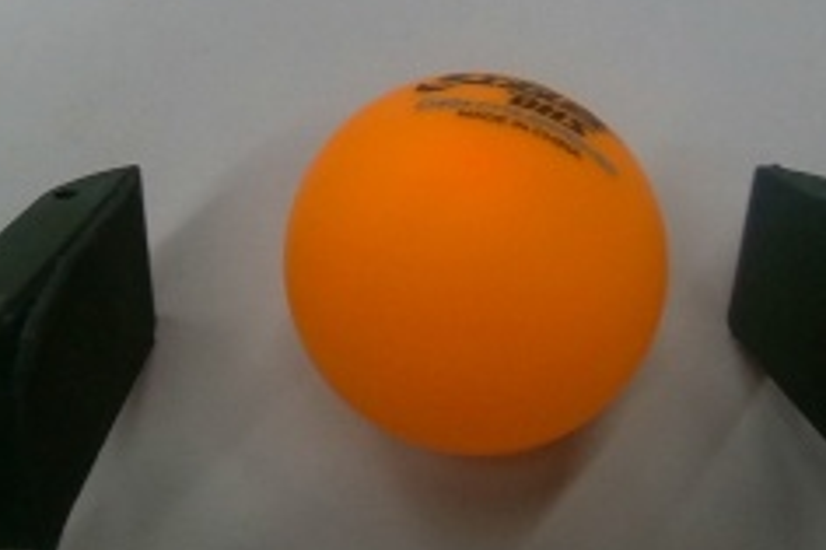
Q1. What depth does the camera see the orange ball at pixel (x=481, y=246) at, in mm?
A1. 69

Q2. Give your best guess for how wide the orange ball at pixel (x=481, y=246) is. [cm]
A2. 3.8

